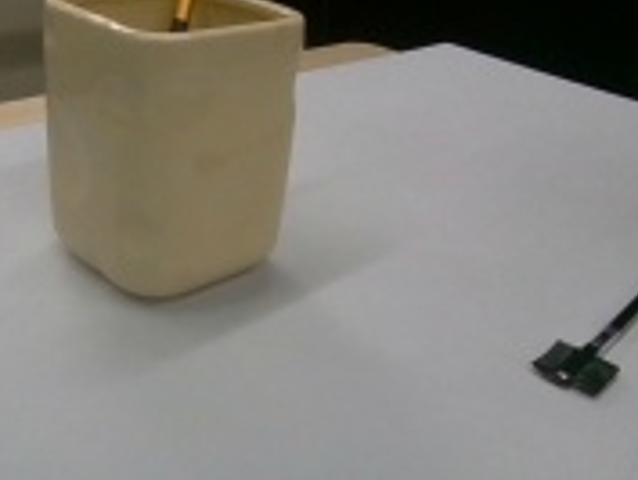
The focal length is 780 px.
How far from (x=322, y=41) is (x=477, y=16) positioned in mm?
370

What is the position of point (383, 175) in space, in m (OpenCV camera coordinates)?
(0.035, -0.036, 0.457)

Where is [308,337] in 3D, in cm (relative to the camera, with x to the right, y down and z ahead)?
(-0.5, 3.8, 30.4)

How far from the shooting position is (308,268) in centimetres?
35.1

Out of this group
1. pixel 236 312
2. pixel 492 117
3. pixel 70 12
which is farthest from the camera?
pixel 492 117

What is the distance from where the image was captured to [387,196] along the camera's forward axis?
43.1 centimetres

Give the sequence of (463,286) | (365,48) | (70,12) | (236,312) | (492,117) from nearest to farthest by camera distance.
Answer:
(70,12) < (236,312) < (463,286) < (492,117) < (365,48)

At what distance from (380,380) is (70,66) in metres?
0.163

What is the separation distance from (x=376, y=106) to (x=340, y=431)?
1.131ft

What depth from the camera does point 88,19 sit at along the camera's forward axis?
10.62 inches

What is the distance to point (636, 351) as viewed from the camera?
32.8cm

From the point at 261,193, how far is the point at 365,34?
1.278 metres

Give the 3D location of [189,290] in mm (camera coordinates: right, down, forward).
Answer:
(-53, 20, 309)

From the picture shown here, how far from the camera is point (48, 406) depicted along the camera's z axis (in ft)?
0.809

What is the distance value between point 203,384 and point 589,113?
0.428 m

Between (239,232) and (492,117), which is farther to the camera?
(492,117)

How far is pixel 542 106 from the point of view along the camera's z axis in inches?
23.87

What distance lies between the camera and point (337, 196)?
0.423 metres

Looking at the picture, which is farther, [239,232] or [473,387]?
[239,232]

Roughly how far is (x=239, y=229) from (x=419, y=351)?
8.5 cm

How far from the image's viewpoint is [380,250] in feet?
1.228

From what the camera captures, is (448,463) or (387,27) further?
(387,27)

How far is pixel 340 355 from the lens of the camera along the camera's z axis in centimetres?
29.6
